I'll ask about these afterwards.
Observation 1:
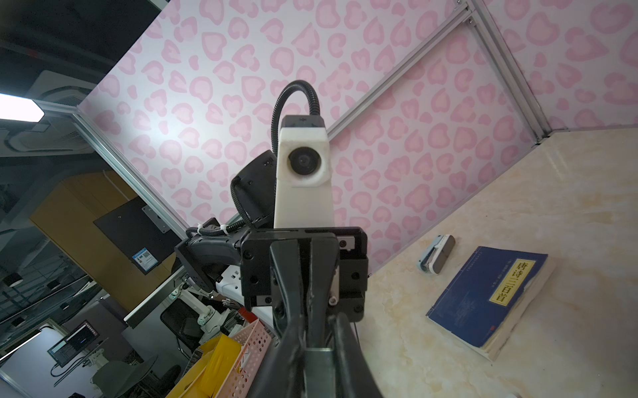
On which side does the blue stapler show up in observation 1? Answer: right
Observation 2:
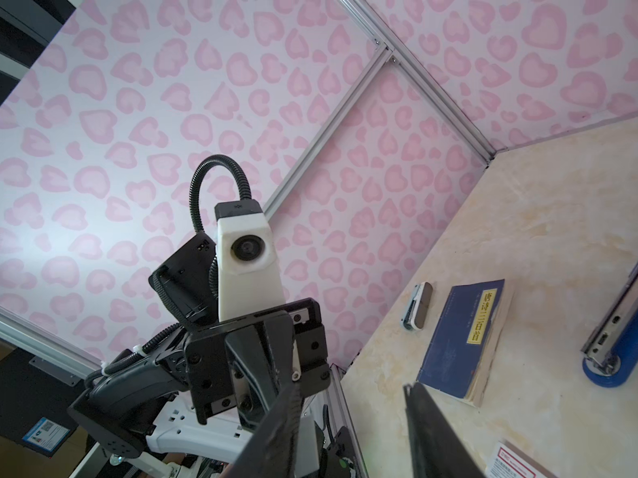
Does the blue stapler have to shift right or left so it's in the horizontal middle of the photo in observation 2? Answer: left
